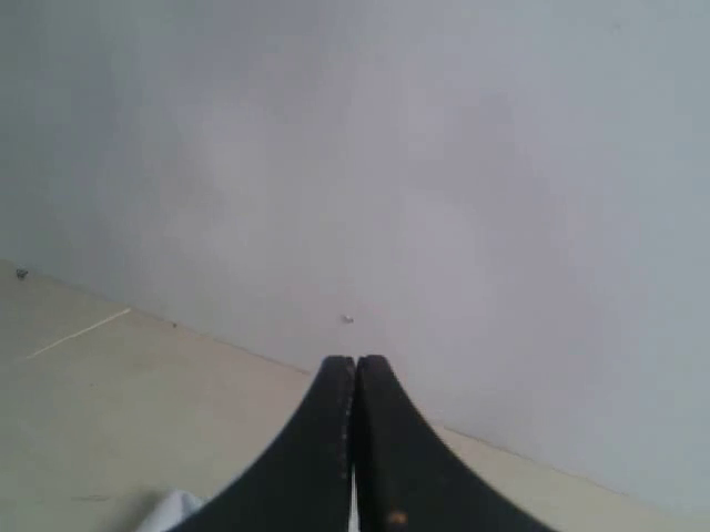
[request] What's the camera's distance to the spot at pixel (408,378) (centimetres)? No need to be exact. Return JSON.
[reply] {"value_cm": 68}
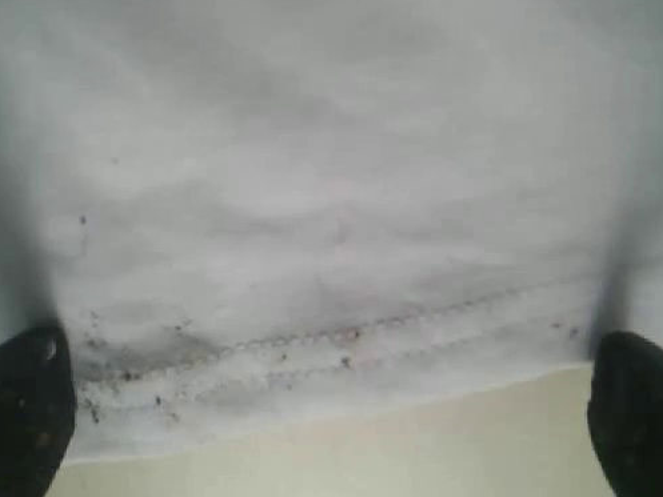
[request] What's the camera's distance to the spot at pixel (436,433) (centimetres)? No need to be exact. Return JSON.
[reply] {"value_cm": 14}
